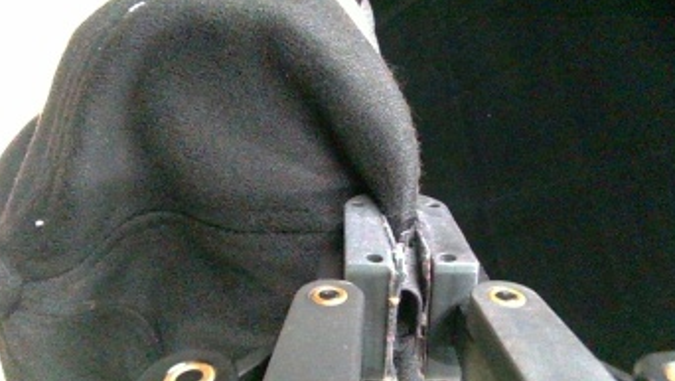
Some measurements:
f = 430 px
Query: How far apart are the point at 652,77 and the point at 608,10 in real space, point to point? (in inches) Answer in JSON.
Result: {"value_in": 7.5}
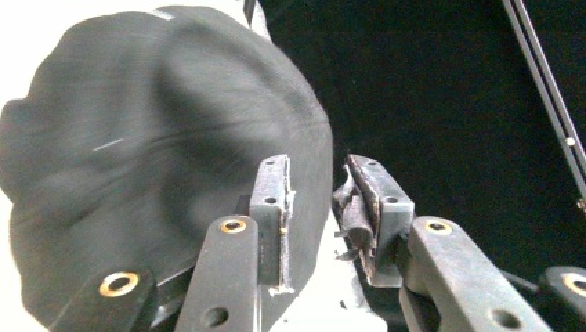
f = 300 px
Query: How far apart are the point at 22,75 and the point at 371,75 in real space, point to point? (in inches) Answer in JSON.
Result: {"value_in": 40.7}
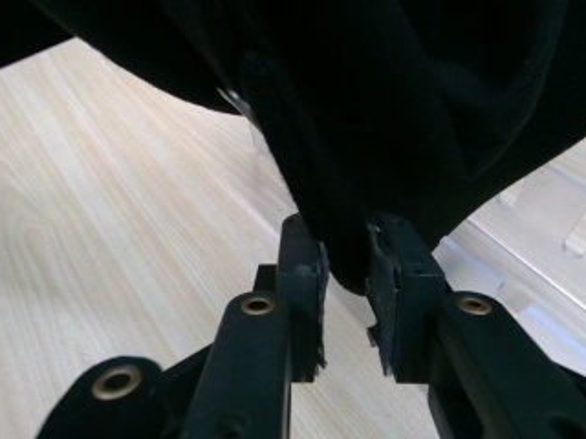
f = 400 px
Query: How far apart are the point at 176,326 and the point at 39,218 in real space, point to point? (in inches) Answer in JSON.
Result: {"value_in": 5.2}
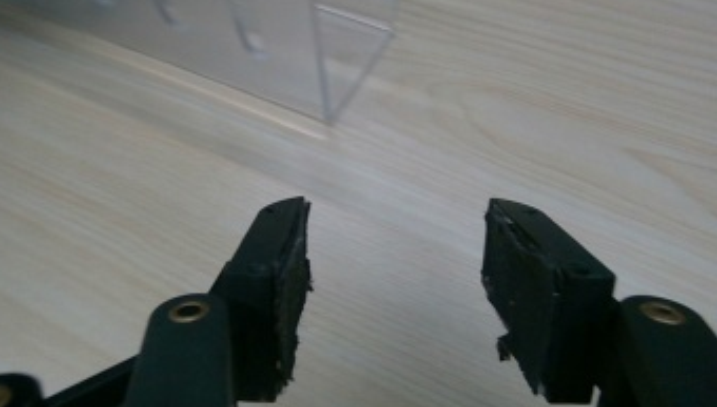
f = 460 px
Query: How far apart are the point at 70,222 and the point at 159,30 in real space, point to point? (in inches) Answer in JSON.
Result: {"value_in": 3.4}
